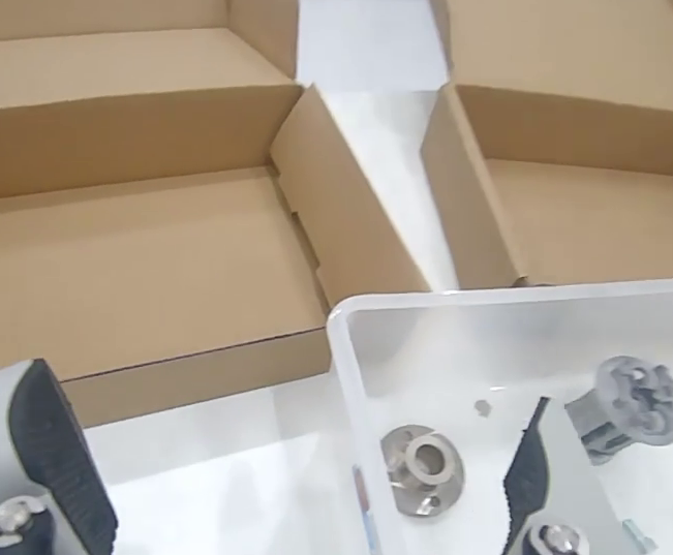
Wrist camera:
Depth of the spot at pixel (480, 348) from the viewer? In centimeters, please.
31.6 centimeters
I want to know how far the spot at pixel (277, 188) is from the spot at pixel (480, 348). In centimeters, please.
21.5 centimeters
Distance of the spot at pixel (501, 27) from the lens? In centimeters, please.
50.1 centimeters
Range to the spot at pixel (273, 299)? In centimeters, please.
36.3 centimeters
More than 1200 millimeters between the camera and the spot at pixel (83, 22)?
no
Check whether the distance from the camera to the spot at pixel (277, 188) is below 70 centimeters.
yes
